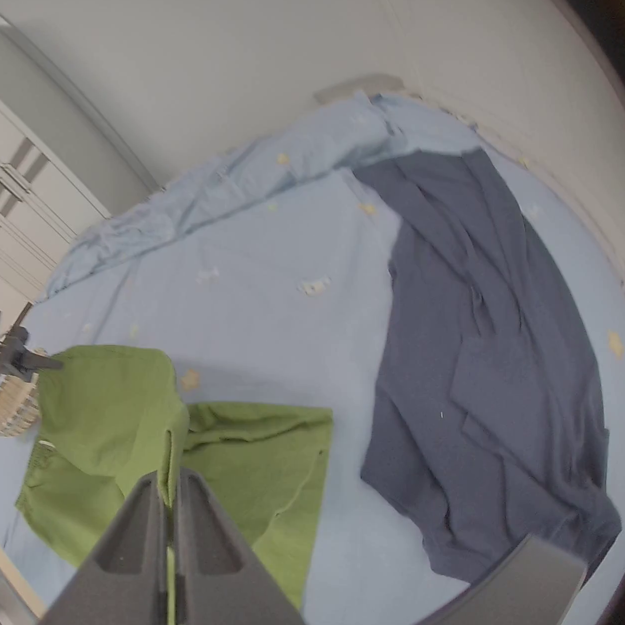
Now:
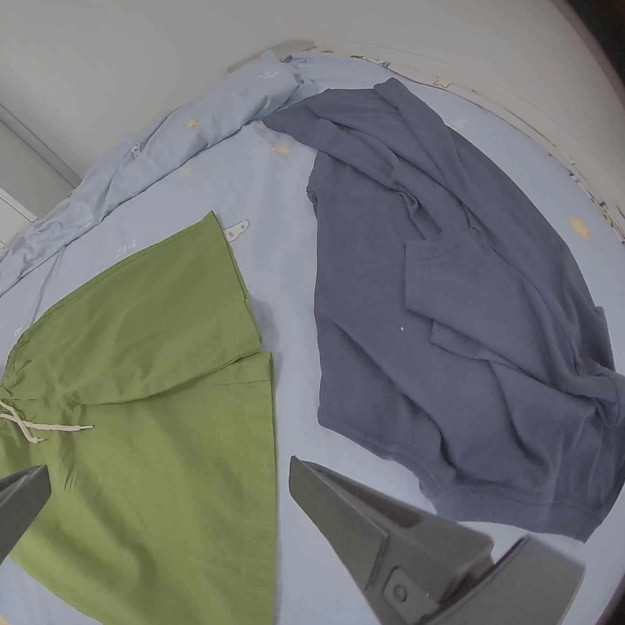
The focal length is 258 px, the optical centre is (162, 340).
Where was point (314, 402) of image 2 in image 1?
[360, 460]
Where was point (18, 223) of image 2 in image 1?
[92, 217]
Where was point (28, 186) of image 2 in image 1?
[106, 184]
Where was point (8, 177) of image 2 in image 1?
[89, 173]
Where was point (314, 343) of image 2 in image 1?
[368, 410]
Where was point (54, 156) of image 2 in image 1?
[134, 158]
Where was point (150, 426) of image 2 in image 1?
[213, 450]
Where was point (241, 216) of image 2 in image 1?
[322, 271]
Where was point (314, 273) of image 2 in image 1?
[381, 346]
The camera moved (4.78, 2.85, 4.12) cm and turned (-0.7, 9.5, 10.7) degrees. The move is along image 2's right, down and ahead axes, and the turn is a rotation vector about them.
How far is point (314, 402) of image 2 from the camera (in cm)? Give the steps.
In image 1: (360, 460)
Lens distortion: too large to triangulate
Depth by eye ≈ 18.4 cm
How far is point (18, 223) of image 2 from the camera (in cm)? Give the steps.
In image 1: (92, 217)
Lens distortion: too large to triangulate
Depth by eye ≈ 128.2 cm
